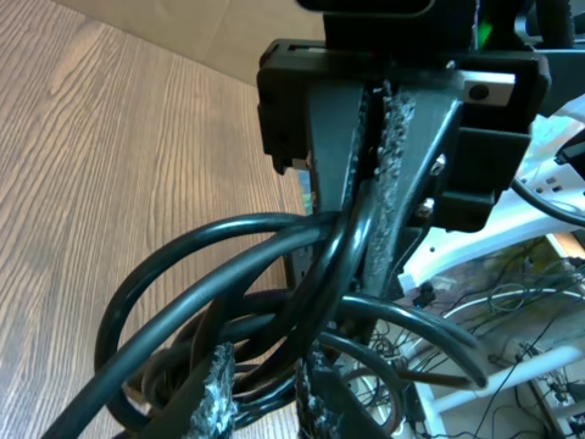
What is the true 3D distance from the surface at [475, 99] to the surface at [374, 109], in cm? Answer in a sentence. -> Measured in 3D, the distance from the surface at [475, 99] to the surface at [374, 109] is 4cm.
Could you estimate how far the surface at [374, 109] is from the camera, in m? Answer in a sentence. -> Along the camera's viewing axis, the surface at [374, 109] is 0.14m out.
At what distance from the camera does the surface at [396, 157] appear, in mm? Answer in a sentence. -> In camera coordinates, the surface at [396, 157] has a depth of 120mm.
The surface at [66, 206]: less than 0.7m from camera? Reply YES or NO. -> YES
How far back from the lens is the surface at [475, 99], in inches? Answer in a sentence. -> Seen from the camera, the surface at [475, 99] lies at a depth of 5in.
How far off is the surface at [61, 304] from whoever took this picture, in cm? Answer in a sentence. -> The surface at [61, 304] has a depth from the camera of 39cm.
